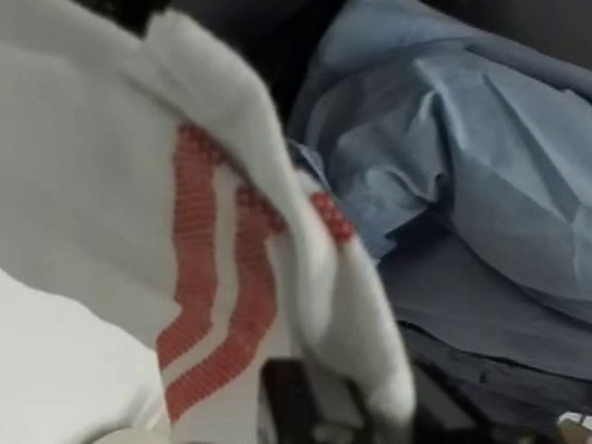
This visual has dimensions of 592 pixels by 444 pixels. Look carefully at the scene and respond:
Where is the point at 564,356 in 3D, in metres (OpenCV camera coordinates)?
(0.233, 0.119, 0.842)

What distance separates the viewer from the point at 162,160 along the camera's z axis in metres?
0.18

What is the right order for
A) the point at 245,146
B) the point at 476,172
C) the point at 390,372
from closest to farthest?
the point at 390,372
the point at 245,146
the point at 476,172

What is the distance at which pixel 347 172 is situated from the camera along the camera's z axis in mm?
796

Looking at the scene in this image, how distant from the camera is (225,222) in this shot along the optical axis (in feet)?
0.58

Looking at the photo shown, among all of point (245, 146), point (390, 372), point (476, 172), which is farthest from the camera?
point (476, 172)

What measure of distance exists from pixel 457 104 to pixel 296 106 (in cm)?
19.3

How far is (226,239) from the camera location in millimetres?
177

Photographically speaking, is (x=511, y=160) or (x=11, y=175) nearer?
(x=11, y=175)

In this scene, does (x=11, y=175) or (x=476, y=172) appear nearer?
(x=11, y=175)

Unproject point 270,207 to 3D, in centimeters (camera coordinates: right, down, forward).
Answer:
(-0.5, -0.3, 17.2)

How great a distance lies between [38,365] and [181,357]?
447mm

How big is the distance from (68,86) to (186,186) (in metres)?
0.03

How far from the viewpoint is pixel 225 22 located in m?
0.83

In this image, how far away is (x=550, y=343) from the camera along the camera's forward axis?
2.747ft

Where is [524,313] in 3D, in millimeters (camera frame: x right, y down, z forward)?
(197, 81, 836)

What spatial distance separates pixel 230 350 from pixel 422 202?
64.6cm

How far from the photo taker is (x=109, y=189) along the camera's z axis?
18.3 centimetres

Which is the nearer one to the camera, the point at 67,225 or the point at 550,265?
the point at 67,225

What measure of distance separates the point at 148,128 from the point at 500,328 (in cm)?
71.6

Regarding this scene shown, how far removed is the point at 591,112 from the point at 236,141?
69.4 cm

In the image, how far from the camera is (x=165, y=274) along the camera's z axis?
0.609 feet

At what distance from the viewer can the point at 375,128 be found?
30.86 inches
